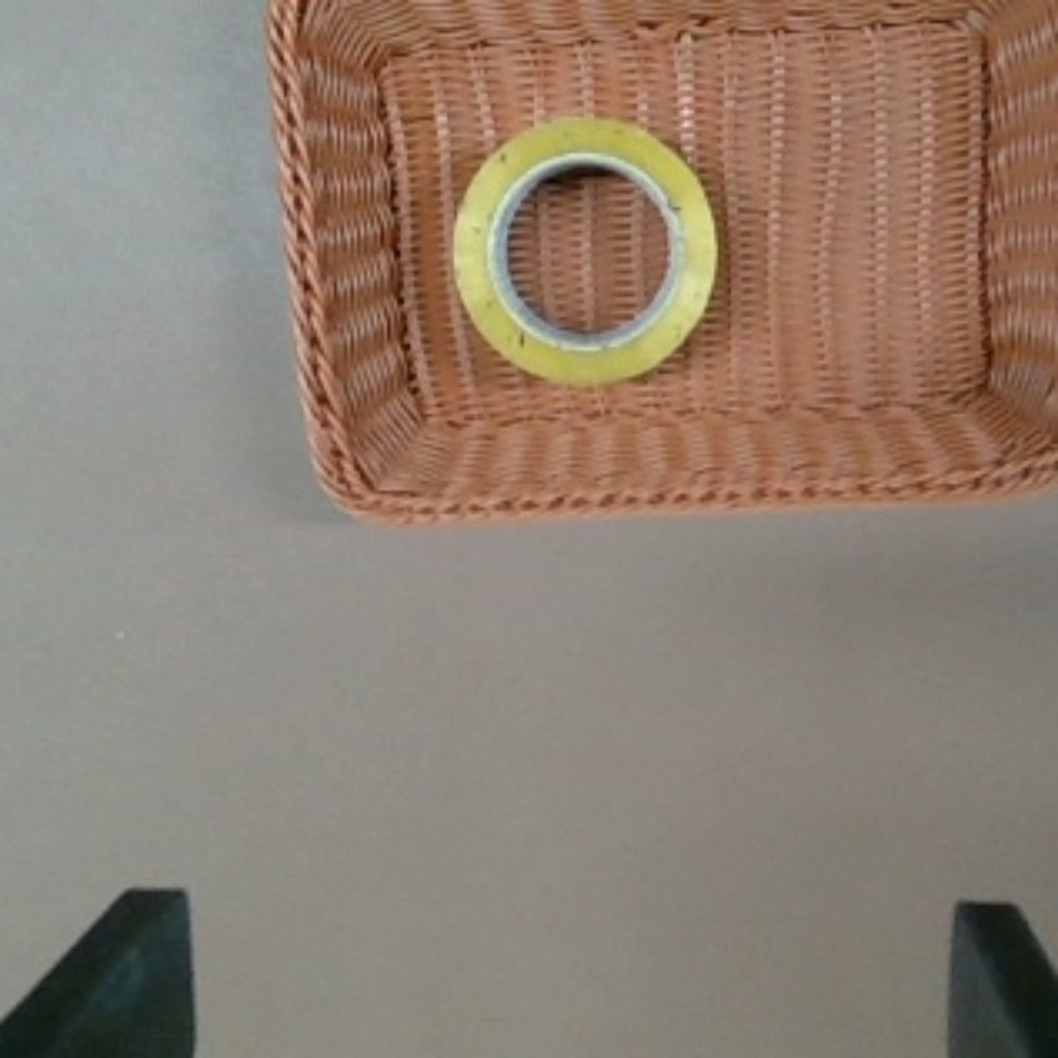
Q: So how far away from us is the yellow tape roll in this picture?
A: 53.9 cm
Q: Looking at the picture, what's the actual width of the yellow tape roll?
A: 11.0 cm
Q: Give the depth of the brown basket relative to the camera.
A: 58.7 cm
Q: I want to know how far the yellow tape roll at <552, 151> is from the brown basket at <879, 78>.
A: 15.9 cm
